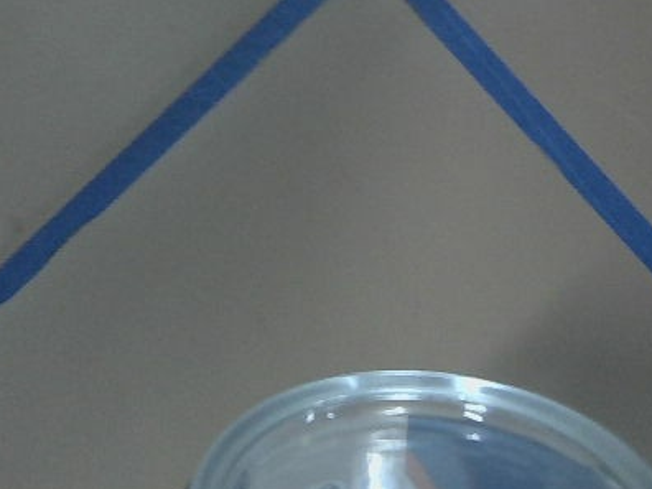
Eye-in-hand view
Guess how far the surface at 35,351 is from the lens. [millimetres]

261 mm, roughly.

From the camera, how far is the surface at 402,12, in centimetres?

It's about 23.9 cm away.

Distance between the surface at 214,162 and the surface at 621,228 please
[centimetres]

It comes to 13.3 cm.

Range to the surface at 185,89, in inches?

I'd say 9.7 in.

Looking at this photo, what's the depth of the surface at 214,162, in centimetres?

The depth is 24.9 cm.

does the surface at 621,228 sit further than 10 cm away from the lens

Yep.

